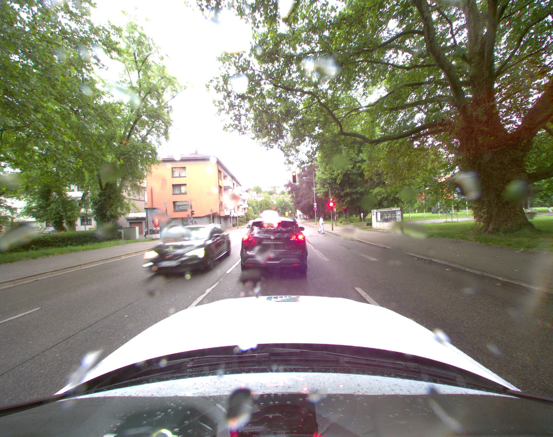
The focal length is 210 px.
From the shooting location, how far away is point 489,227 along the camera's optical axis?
9733 millimetres

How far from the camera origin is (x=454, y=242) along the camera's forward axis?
30.1ft

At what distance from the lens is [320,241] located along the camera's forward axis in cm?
1381

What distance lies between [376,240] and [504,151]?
6.68 meters

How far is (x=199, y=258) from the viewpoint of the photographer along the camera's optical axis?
6188 mm

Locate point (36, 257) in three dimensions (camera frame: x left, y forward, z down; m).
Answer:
(11.35, 9.63, 1.85)

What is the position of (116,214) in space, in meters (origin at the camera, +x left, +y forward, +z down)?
(14.19, 17.93, -0.23)

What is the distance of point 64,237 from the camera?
13865mm

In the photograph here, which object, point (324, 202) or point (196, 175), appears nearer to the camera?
point (196, 175)

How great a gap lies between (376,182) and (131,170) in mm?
28483

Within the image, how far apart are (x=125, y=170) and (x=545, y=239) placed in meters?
22.5

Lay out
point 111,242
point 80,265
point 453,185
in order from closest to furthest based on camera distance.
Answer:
point 80,265 → point 453,185 → point 111,242

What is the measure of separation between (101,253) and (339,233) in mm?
16468

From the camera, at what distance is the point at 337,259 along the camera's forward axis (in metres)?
7.67

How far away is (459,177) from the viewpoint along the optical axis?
9.06m

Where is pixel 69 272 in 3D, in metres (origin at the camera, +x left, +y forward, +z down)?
(7.77, 7.62, 2.02)

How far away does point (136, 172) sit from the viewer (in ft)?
50.1

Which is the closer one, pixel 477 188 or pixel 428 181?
pixel 477 188

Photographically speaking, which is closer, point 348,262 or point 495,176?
point 348,262

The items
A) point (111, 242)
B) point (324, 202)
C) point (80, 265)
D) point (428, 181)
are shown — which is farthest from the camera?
point (324, 202)

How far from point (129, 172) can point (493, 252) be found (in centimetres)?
1988

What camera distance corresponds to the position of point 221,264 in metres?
7.20

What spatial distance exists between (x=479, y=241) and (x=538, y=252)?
2.30 meters
